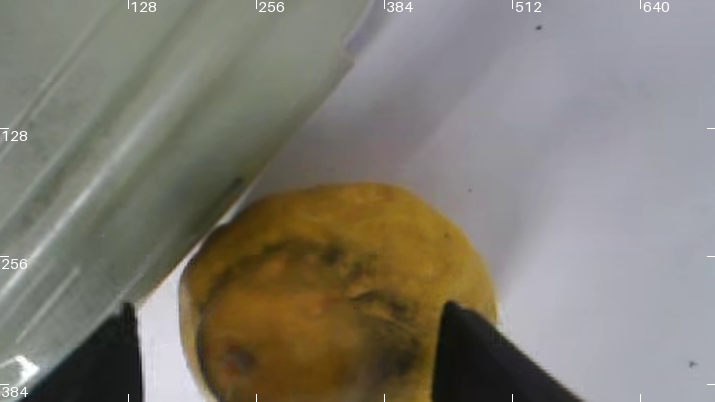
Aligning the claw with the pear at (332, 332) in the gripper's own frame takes 0.3 inches right and 0.1 inches up.
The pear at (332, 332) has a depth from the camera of 4.8 inches.
